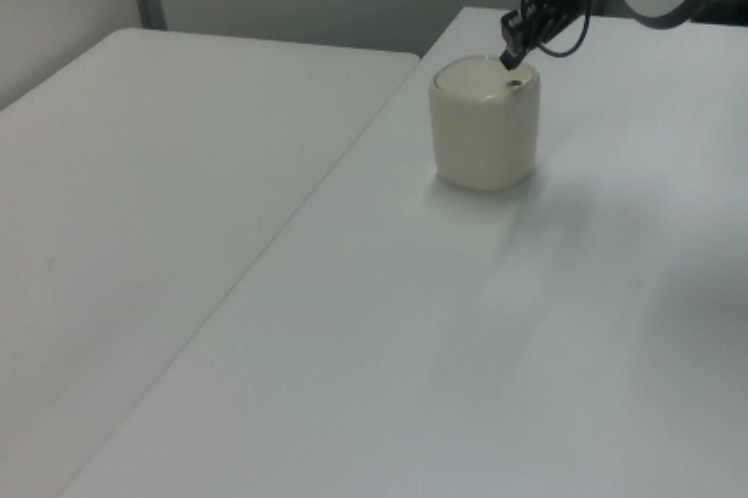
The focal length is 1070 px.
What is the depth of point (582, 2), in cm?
119.2
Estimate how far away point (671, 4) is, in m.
1.02
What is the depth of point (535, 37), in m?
1.25
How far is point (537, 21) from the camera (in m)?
1.23
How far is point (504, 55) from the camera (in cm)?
130.5
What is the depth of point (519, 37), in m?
1.24
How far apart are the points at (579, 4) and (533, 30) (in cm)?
7.3
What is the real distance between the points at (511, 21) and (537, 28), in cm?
4.4
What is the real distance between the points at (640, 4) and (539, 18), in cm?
21.0
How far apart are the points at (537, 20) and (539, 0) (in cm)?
2.6
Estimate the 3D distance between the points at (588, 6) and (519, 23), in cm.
7.9
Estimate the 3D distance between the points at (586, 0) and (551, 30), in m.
0.08
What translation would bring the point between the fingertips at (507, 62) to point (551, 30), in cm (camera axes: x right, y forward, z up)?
4.6, -5.9, 2.4
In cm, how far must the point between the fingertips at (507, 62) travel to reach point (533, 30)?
8.0
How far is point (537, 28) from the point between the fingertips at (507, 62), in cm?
8.5
